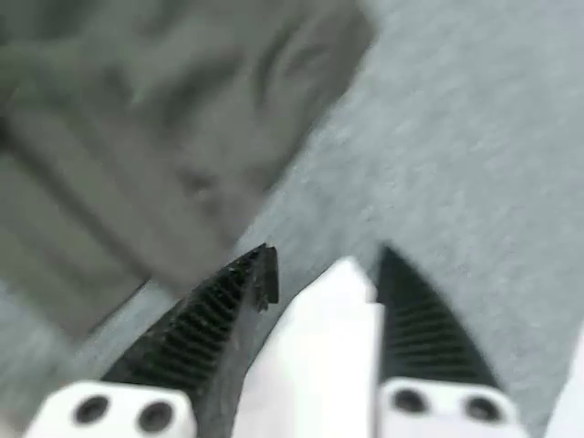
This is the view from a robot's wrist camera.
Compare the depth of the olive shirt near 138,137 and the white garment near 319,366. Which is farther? the white garment
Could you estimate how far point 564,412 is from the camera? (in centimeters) 43.8 centimeters
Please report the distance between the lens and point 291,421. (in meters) 0.247 meters
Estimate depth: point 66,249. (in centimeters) 18.2 centimeters
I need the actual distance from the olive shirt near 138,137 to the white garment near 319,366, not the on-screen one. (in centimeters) 17.1 centimeters
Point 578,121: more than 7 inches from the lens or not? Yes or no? yes
